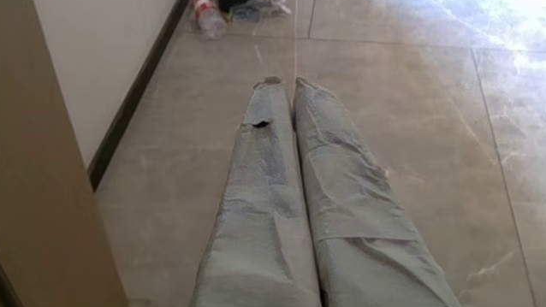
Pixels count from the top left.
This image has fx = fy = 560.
As far as I can tell, point (x=342, y=62) is 135.1 centimetres from the camera.
Along the camera's viewing axis, point (x=145, y=273) is 90.8 centimetres out.
A straight line from point (x=342, y=62) to point (x=145, y=273) would be 71.3 centimetres long.
Between point (x=64, y=199) and point (x=76, y=102), the one more in the foreground is point (x=64, y=199).
In this image, the depth of point (x=152, y=116) is roughly 120.3 centimetres.
The range from the camera to point (x=36, y=178) is 53.2 centimetres.
